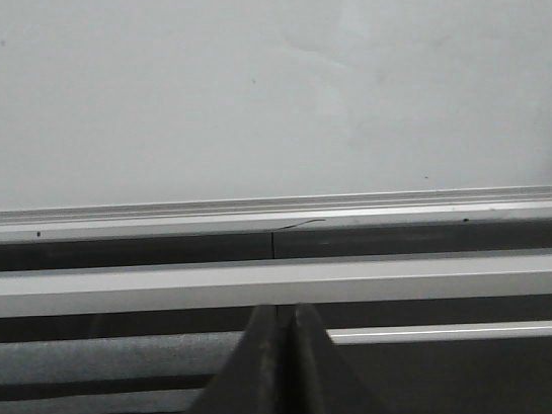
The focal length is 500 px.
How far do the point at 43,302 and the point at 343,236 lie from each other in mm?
172

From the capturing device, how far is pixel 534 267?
0.273 m

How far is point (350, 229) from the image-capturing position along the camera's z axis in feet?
0.829

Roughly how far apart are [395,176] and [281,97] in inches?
2.68

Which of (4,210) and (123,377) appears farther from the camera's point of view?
(123,377)

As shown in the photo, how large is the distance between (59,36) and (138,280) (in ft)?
0.424

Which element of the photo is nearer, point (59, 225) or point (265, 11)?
point (265, 11)

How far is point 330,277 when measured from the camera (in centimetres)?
27.6

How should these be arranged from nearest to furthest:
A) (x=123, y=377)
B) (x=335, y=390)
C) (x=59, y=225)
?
1. (x=335, y=390)
2. (x=59, y=225)
3. (x=123, y=377)

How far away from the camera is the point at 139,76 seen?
220 millimetres

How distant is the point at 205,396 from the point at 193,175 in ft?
0.576

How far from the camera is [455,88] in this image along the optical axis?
0.707 feet

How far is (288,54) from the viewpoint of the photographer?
0.696 ft

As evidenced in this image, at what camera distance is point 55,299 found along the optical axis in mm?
283

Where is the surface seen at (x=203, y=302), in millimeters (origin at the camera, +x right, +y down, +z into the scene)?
(-42, 54, 287)

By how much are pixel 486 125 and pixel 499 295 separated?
110 millimetres

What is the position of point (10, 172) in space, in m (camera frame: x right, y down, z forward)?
(-0.129, -0.017, 0.247)

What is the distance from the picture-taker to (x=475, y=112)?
0.725ft

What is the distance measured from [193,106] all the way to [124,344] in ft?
0.525

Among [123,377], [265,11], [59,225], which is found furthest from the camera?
[123,377]

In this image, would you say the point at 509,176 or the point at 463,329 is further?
the point at 463,329

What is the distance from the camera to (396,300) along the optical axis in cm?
28.6

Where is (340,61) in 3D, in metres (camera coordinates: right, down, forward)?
(0.028, -0.062, 0.213)
